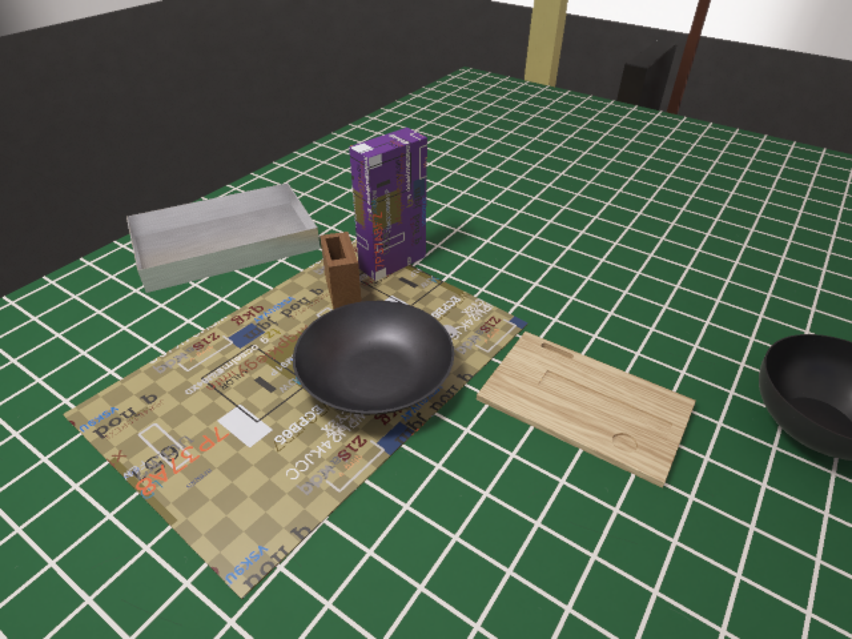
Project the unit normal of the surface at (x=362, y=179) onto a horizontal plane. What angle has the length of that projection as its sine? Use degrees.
90 degrees.

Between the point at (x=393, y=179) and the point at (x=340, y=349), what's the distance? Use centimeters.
23.6 centimeters.

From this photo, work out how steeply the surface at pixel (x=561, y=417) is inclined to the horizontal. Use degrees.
0 degrees.

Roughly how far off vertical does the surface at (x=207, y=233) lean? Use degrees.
90 degrees.

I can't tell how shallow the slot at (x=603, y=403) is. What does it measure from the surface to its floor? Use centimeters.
0.3 centimeters.

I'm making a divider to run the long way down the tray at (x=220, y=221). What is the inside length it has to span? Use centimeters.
25.5 centimeters.

